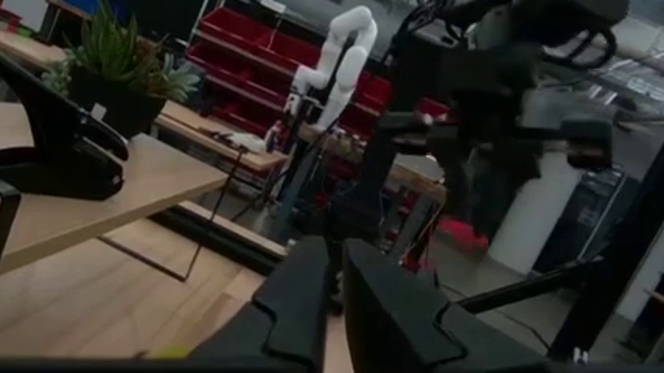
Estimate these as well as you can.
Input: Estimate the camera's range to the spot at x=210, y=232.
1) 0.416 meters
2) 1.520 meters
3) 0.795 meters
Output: 3
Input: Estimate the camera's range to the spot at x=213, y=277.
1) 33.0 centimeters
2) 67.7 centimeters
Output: 2
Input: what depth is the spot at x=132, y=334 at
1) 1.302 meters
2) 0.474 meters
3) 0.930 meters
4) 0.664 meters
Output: 2
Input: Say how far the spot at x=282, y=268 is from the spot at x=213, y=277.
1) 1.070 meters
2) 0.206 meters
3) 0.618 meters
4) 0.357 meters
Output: 3
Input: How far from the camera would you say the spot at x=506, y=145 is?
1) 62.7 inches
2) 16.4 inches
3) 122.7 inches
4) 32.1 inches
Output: 2
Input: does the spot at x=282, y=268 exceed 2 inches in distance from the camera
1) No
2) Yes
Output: 2
